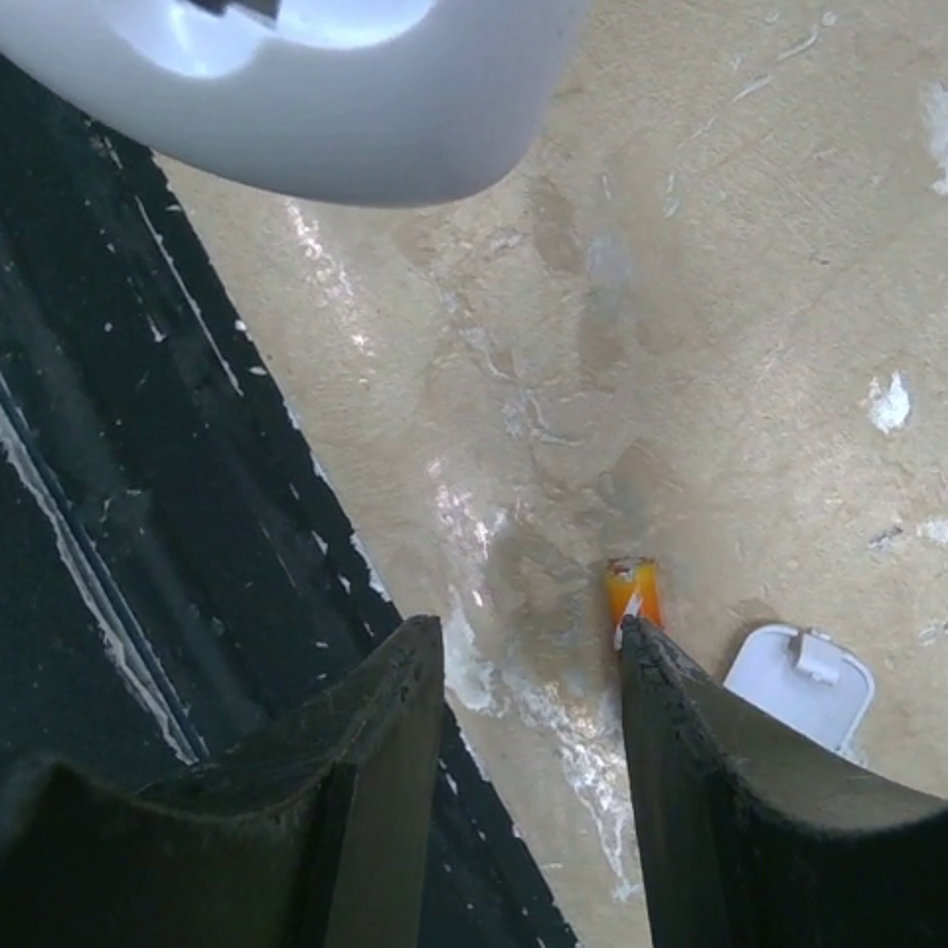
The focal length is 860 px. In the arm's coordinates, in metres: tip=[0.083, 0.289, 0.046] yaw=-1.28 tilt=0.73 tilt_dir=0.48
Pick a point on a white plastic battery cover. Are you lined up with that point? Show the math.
White plastic battery cover: pixel (342, 99)
Spot straight below the gripper: (556, 598)
Gap right in the image ≈ 0.004 m
Gap up in the image ≈ 0.059 m
Image right, in the arm's axes = (cos(yaw), sin(yaw)) = (cos(-1.28), sin(-1.28)) = (0.287, -0.958)
Image up, in the arm's axes = (-sin(yaw), cos(yaw)) = (0.958, 0.287)
Move = gap right · image right + gap up · image up = 0.004 · (0.287, -0.958) + 0.059 · (0.958, 0.287) = (0.058, 0.013) m
Goal = tip + move = (0.083, 0.289) + (0.058, 0.013) = (0.141, 0.302) m
Length of the move = √(0.058² + 0.013²) = 0.059 m
Lined up (within 0.02 m)? 0.059 ≥ 0.02, so no
